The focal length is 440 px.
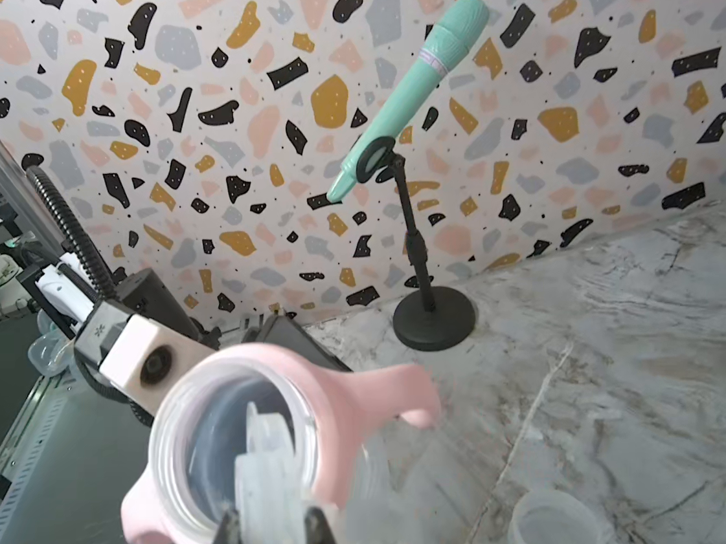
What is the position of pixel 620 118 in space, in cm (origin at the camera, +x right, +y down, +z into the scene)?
(34.2, -19.7, 69.2)

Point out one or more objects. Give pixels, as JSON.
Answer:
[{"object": "clear straw disc", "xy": [270, 469]}]

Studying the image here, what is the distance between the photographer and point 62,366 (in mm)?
796

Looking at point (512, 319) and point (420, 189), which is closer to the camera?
point (512, 319)

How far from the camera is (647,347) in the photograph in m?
0.575

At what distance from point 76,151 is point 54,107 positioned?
0.062m

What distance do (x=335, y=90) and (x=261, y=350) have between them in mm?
544

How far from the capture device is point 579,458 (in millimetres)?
493

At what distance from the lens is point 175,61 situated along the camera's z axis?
55.8cm

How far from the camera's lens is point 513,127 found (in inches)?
26.74

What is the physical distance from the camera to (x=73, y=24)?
50.8cm

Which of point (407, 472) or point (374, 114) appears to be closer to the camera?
point (407, 472)

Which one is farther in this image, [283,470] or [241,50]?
[241,50]

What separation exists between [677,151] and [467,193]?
11.25 inches

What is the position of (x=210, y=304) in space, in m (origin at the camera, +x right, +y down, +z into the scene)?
(-0.287, 0.058, 0.770)

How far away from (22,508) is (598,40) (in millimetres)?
1035

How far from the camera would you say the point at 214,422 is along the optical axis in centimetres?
13.7

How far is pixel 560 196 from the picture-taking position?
749mm
